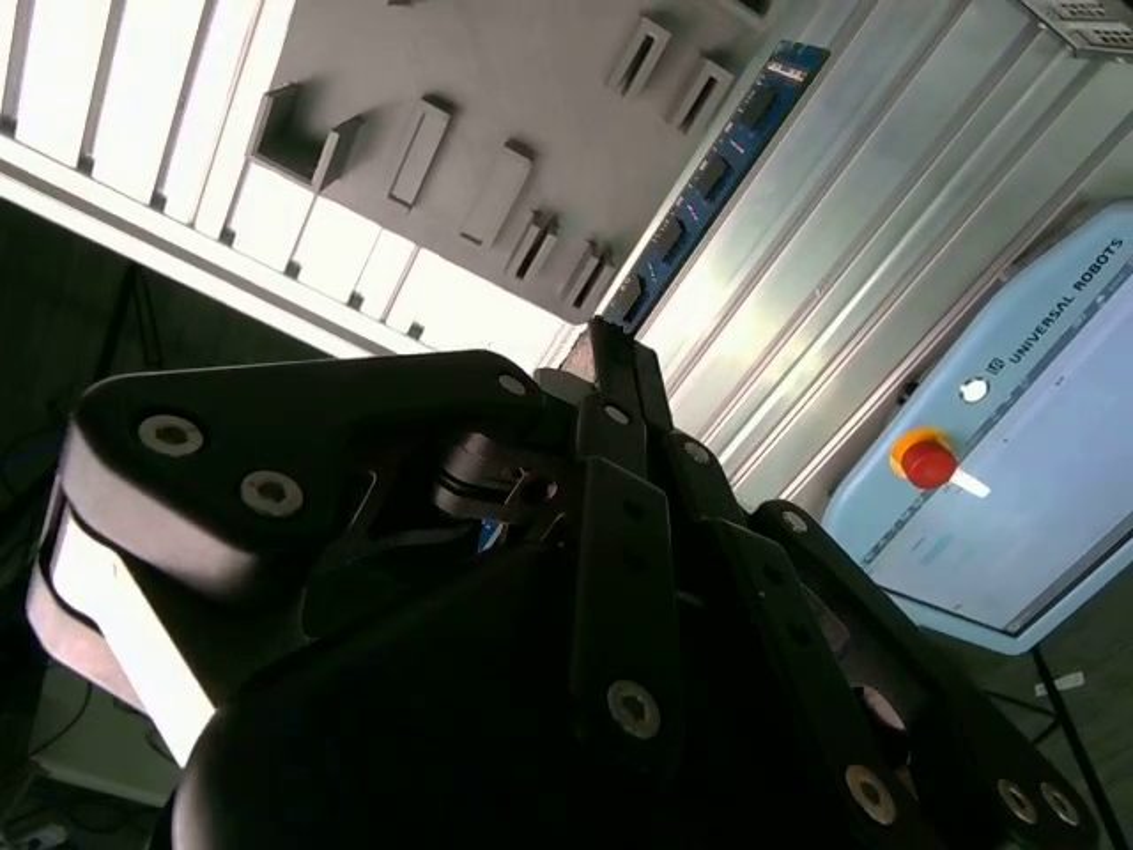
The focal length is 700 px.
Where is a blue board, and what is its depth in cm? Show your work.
Location: (792, 69)
Edge pixels: (620, 326), (807, 46)
Size in pixels = sqrt((807 - 620)^2 + (326 - 46)^2) = 337 px
Physical size: about 8.0 cm
Distance = focal length * physical size / size in pixels = 700 * 8.0 / 337 = 16.6 cm
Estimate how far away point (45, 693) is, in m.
1.651
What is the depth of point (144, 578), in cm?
7.0
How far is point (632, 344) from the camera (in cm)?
15.8
